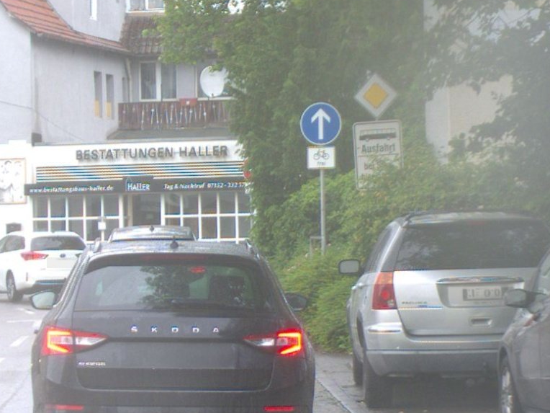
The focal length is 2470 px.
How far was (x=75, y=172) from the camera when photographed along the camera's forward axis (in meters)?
68.8

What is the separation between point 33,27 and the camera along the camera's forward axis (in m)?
68.9

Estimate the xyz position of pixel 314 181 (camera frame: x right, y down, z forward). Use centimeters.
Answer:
(70, -42, 4342)

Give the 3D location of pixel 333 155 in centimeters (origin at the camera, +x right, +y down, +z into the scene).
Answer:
(84, -72, 3539)

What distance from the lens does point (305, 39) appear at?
146 ft

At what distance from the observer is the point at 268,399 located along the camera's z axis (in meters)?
14.4

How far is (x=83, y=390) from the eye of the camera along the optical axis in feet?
47.2

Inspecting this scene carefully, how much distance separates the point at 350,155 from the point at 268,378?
20982 mm

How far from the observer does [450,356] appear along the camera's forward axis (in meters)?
20.7

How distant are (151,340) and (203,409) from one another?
50 centimetres

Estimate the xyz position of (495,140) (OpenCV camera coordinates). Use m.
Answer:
(2.37, -0.70, 26.66)

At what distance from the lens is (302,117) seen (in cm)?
4343

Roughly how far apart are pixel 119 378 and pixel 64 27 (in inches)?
2172

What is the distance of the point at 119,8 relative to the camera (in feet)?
249

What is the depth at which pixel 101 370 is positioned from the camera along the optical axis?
46.9 ft

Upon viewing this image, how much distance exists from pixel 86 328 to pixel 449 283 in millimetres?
6796

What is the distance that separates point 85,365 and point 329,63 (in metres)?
28.9
